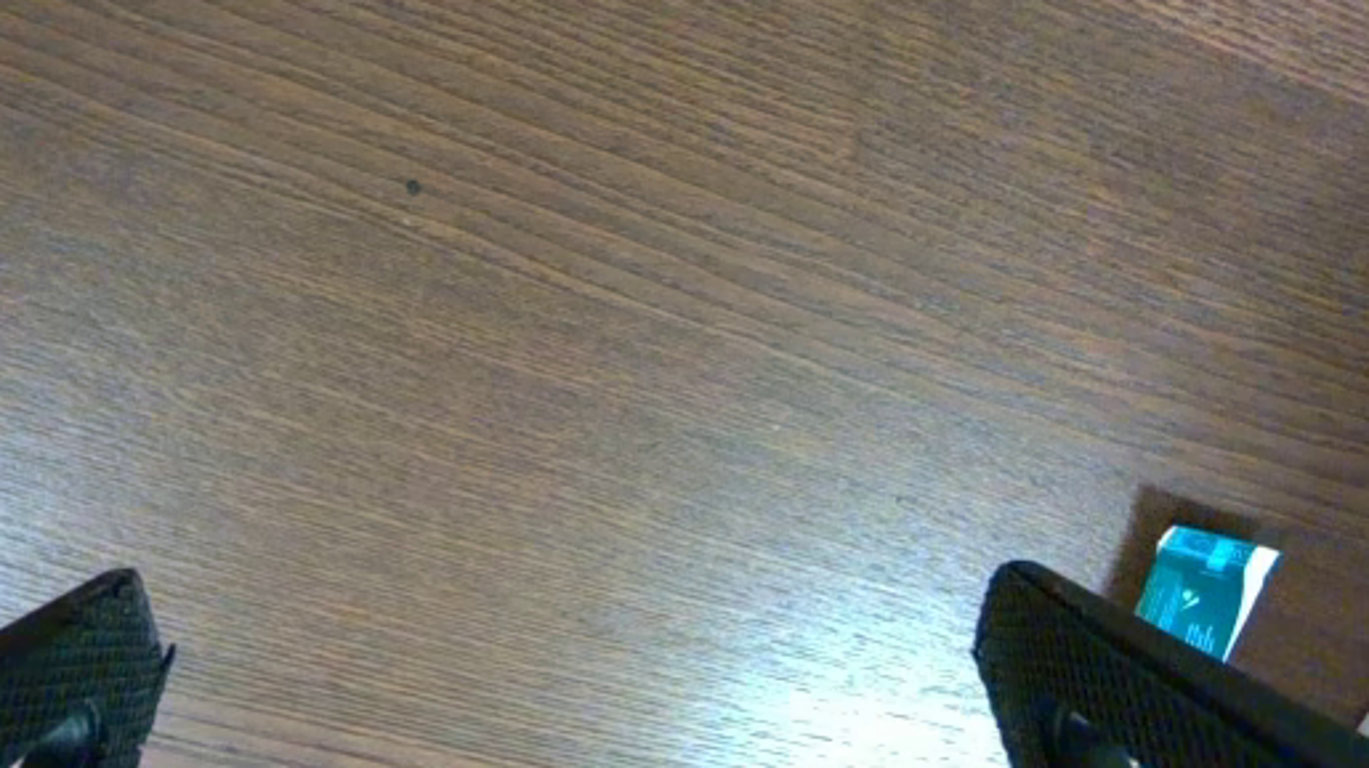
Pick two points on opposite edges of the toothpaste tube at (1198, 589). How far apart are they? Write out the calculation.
Actual size ~ 2.8 cm
Edges: (1150, 573), (1243, 604)
Size in pixels = sqrt((1243 - 1150)**2 + (604 - 573)**2) = 98 px
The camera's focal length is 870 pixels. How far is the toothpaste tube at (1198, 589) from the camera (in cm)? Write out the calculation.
Depth = focal length * actual size / size in pixels = 870 * 2.8 / 98 = 24.9 cm
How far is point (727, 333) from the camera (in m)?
0.221
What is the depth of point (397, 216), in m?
0.212
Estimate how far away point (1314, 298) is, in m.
0.224
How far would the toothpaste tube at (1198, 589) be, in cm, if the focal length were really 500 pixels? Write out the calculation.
Depth = focal length * actual size / size in pixels = 500 * 2.8 / 98 = 14.3 cm
